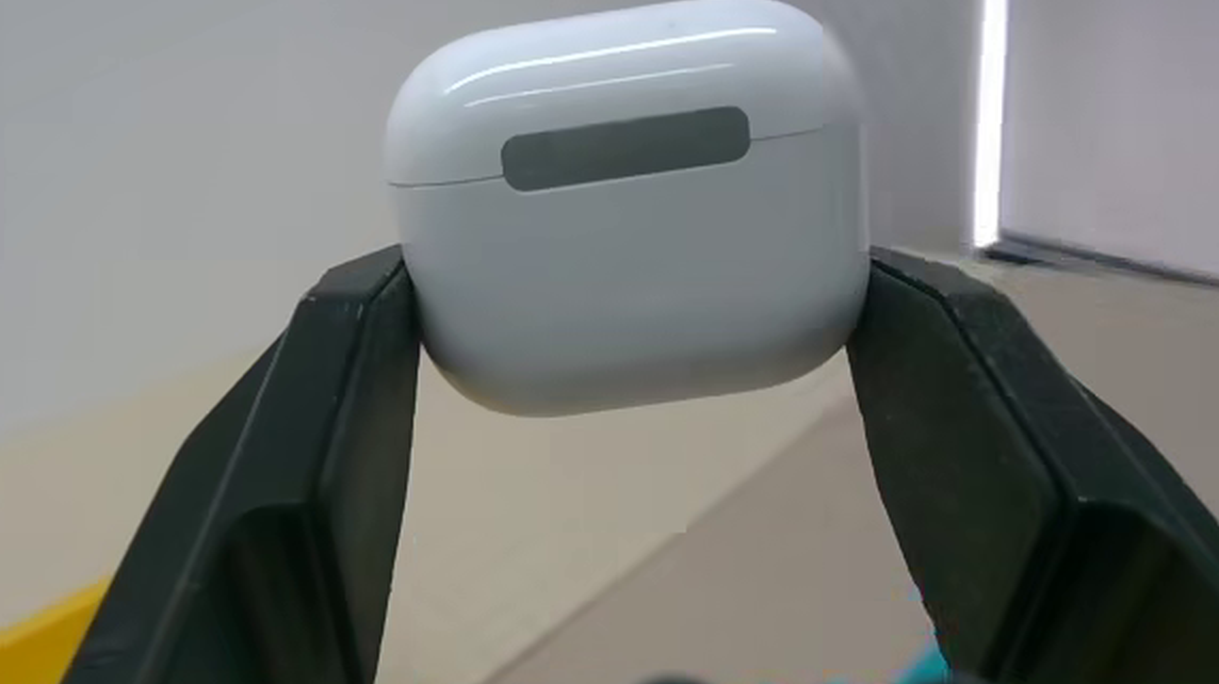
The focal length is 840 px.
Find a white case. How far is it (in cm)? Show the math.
Position in the image: (627, 188)
Edges: (402, 237), (862, 176)
Apparent size = sqrt((862 - 402)^2 + (237 - 176)^2) = 464 px
Physical size ≈ 4.8 cm
Distance = focal length * physical size / apparent size = 840 * 4.8 / 464 = 8.7 cm
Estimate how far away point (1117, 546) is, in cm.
6.0
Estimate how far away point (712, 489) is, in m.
0.425
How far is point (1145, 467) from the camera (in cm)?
6.2
